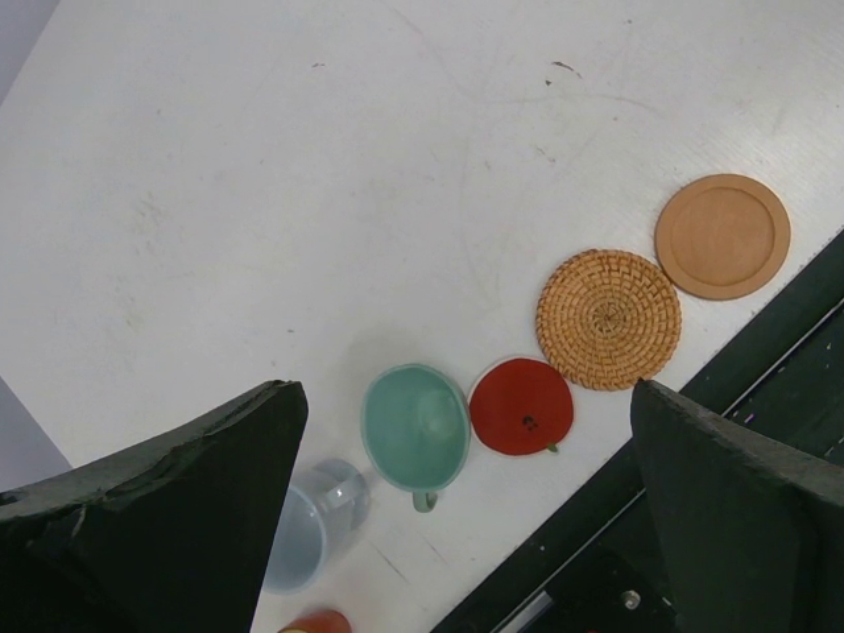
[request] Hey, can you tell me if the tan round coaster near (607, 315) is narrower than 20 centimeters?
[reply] yes
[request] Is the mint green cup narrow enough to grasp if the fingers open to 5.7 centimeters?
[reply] no
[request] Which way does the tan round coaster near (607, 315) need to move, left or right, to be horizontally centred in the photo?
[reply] left
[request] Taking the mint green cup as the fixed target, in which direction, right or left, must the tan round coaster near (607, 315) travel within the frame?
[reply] left
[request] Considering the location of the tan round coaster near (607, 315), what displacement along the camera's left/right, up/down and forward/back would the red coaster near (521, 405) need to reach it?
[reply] 6.3 centimeters to the right, 7.2 centimeters up, 2.6 centimeters back
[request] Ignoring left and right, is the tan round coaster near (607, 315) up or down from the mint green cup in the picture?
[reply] up
